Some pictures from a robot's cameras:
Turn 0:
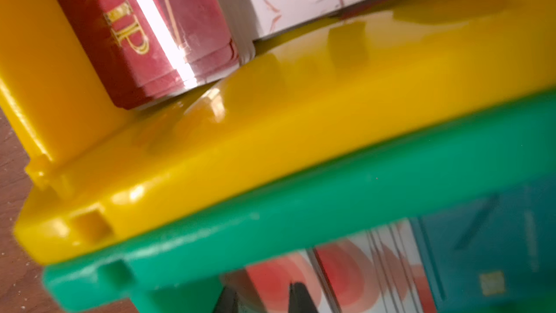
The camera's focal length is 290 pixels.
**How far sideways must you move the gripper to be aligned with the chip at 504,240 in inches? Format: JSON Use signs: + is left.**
{"left_in": -3.3}

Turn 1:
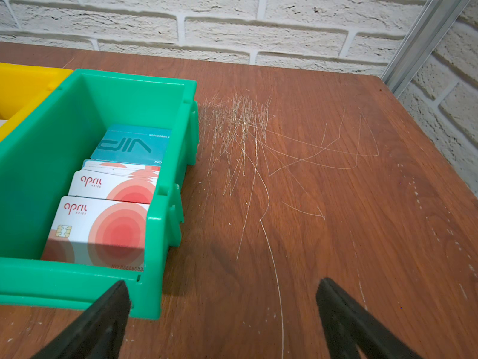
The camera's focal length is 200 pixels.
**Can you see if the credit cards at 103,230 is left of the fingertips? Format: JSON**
{"result": true}

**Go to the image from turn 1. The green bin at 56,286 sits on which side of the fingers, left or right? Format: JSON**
{"result": "left"}

